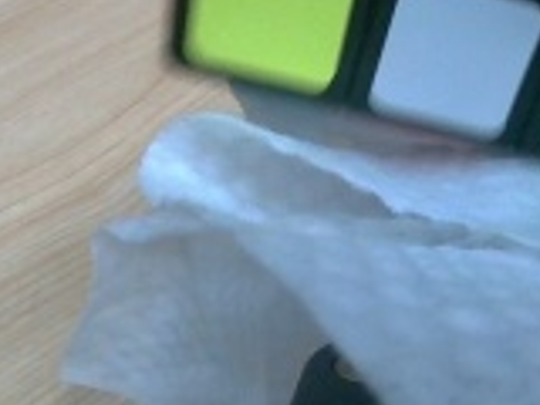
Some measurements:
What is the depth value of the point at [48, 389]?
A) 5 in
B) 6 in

B

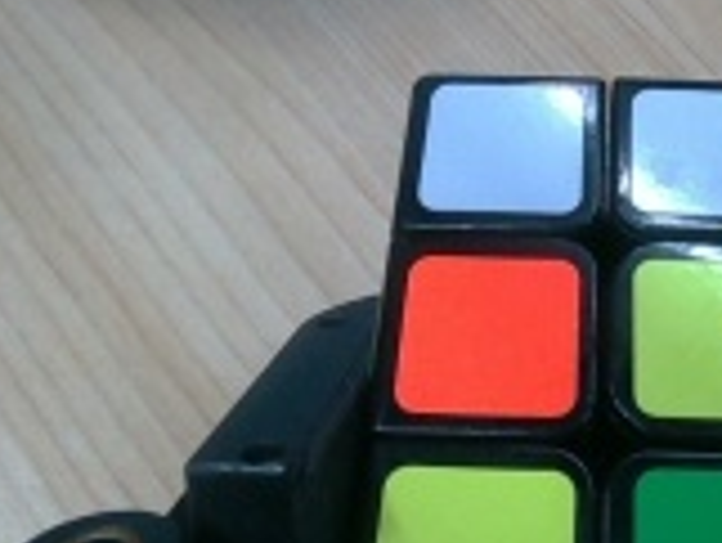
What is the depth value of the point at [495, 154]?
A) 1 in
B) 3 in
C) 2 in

B

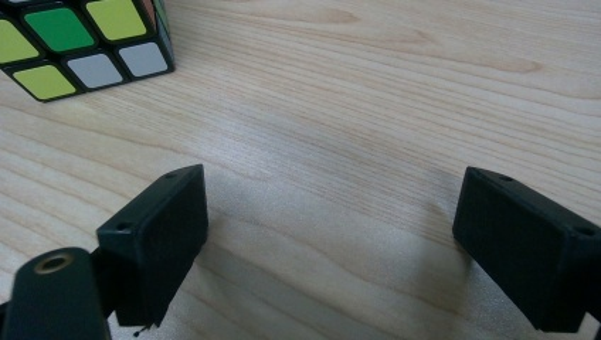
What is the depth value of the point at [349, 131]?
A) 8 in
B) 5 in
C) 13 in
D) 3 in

B

